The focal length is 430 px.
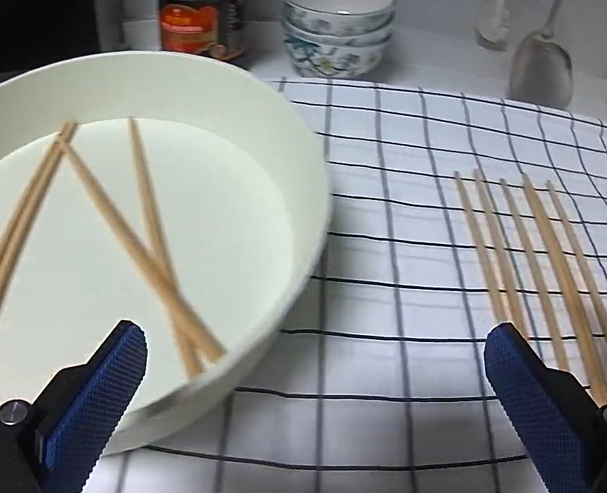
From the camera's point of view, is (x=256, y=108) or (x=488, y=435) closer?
(x=488, y=435)

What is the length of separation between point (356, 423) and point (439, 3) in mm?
480

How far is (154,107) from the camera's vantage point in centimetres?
31.0

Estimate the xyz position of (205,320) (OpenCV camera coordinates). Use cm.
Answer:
(-5.0, 3.8, 21.0)

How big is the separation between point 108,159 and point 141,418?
217mm

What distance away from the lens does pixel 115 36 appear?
43.5 cm

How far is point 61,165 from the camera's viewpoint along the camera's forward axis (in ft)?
0.899

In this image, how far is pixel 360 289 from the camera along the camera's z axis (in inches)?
10.26

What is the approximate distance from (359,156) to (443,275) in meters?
0.130

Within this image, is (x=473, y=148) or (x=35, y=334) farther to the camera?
(x=473, y=148)

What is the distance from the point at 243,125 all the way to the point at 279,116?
1.75 inches

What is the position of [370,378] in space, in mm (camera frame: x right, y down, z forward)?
(36, 73, 221)

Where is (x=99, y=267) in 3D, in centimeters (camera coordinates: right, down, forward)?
(-11.7, 1.4, 22.3)

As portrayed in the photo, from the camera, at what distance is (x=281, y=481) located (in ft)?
0.587

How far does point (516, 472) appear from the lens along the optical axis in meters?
0.184

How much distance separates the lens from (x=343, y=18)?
348 millimetres

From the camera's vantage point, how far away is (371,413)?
207 millimetres

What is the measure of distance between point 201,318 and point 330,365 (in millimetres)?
73

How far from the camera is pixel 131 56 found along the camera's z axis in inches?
11.17

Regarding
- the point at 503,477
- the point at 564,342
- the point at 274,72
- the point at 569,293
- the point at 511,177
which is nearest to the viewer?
the point at 503,477

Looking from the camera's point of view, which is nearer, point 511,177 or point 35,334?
point 35,334

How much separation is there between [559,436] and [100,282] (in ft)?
0.730

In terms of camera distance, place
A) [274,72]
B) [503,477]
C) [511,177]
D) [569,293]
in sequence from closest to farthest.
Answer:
[503,477]
[569,293]
[511,177]
[274,72]
